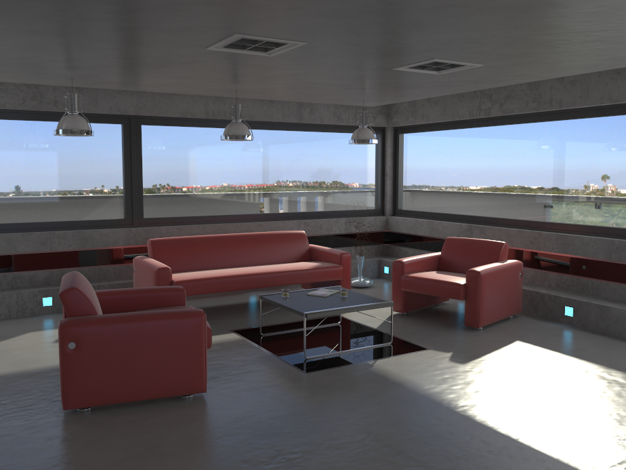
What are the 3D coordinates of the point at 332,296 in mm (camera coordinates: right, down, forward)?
(208, 636, 6280)

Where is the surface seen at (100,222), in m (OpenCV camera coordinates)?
(-2.80, -0.16, 7.86)

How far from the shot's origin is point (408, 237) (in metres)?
9.74

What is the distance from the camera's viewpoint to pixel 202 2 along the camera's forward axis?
329 cm

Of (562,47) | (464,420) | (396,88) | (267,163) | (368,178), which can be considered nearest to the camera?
(464,420)

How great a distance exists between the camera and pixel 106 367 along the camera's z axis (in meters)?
4.27

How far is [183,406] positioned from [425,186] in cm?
621

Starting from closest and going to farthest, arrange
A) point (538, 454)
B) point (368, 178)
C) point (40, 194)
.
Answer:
point (538, 454), point (40, 194), point (368, 178)

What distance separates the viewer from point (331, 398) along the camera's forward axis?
4.58 metres

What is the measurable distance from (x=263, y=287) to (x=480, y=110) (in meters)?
3.87

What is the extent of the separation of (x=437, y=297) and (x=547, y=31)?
424 cm

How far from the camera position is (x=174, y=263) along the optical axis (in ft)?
24.3

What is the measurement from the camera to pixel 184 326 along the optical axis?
175 inches

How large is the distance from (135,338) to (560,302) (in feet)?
15.9

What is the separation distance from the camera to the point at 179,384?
4472mm

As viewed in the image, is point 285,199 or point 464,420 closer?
point 464,420

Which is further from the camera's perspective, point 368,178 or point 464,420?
point 368,178

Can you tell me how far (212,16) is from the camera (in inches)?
141

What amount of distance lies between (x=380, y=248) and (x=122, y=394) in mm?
6415

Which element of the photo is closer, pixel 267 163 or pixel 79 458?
pixel 79 458

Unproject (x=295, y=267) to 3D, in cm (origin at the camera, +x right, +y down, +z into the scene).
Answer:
(-22, 41, 750)

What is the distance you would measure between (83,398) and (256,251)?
397 cm

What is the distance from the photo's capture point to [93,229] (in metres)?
7.78
